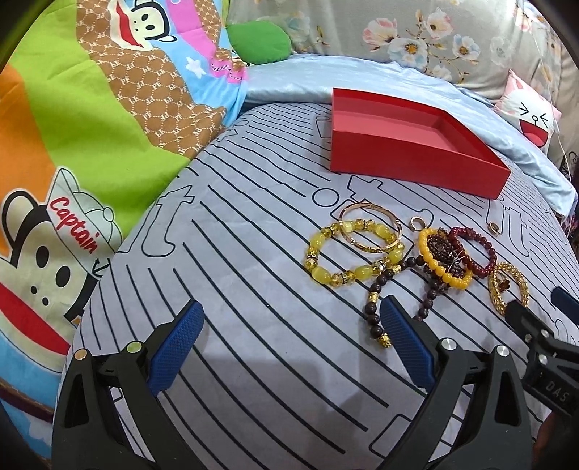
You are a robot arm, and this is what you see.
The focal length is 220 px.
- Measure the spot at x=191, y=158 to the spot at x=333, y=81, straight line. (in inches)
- 15.7 in
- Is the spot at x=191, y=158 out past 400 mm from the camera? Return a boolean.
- false
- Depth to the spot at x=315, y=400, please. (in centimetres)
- 9.9 cm
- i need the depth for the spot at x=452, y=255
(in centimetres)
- 14.1 cm
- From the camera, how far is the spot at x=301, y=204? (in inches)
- 8.0 in
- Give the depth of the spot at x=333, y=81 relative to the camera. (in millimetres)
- 445 mm
